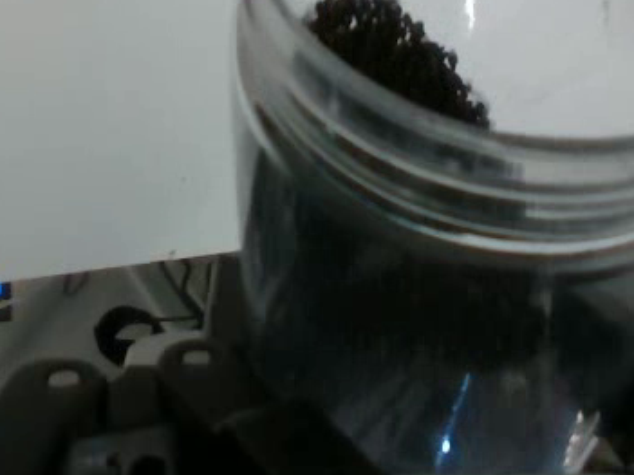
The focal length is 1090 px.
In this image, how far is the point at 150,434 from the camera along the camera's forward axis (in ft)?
0.447

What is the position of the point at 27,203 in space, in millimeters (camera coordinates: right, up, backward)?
(-100, 12, -372)

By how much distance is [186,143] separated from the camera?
402mm

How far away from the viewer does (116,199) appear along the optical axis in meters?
0.400

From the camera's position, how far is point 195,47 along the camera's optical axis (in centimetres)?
36.6

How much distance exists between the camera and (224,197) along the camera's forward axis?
44.2 centimetres

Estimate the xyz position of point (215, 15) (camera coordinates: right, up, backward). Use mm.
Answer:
(-34, 74, -360)

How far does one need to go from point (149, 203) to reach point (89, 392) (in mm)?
281

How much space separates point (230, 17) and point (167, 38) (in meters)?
0.025

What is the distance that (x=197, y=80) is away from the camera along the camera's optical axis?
379 mm

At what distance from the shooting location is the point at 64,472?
0.130 m

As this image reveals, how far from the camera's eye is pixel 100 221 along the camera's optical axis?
1.325 ft

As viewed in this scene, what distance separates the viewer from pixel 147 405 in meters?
0.140

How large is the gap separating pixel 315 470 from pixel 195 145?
0.304 meters

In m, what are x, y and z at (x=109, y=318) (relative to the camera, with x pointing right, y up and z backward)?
(-0.154, -0.060, -0.804)
